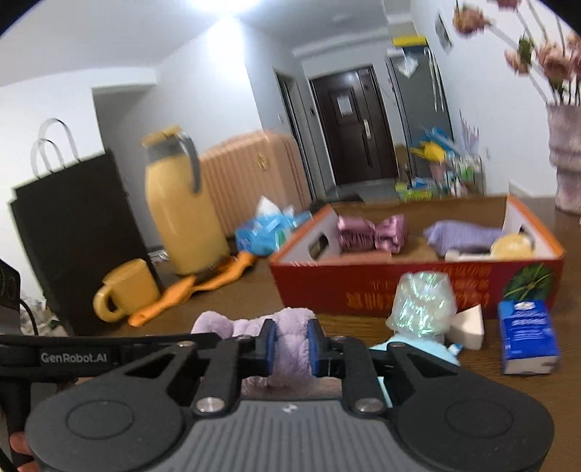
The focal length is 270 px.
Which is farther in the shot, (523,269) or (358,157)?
(358,157)

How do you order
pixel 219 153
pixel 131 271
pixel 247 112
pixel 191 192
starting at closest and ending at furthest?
pixel 131 271 → pixel 191 192 → pixel 219 153 → pixel 247 112

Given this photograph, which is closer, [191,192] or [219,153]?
[191,192]

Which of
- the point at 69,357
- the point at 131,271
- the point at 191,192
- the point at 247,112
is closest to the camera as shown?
the point at 69,357

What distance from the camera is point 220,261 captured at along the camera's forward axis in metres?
0.543

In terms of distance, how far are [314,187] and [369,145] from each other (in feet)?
4.449

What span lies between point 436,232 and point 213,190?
0.508 meters

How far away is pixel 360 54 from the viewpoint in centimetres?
344.6

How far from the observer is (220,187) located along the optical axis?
62.1cm

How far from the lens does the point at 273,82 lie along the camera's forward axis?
288.7cm

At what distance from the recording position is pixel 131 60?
2154 mm

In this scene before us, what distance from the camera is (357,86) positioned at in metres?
3.792

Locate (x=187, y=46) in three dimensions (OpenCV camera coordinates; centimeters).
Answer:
(-127.5, -264.0, 233.3)

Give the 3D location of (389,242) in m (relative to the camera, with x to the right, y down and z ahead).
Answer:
(0.148, -0.030, 0.393)

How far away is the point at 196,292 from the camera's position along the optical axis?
0.461 m

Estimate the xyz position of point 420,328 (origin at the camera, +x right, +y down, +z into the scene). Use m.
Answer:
(0.102, 0.052, 0.193)

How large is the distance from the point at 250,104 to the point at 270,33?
5.137 feet

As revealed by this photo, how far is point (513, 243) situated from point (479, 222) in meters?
0.152

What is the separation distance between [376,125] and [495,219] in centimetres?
445.3

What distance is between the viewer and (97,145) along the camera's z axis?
210.4 cm

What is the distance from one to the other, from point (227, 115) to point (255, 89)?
0.428m

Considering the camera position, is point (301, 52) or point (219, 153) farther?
point (301, 52)

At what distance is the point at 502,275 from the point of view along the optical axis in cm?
19.0
